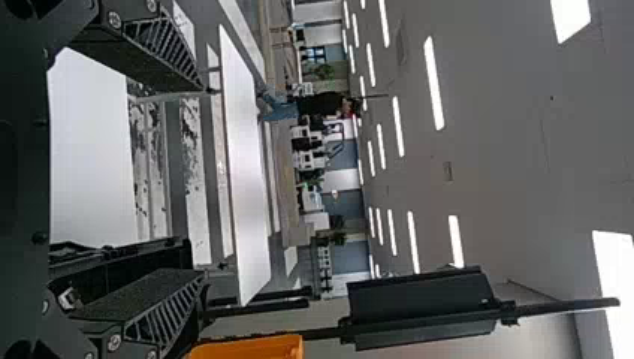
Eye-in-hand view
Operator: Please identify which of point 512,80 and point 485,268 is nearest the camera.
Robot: point 512,80
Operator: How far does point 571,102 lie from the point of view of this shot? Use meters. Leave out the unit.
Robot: 2.05
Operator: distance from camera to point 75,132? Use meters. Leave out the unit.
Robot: 0.51
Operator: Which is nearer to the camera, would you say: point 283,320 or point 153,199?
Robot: point 153,199
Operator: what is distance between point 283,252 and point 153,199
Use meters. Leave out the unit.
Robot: 4.69
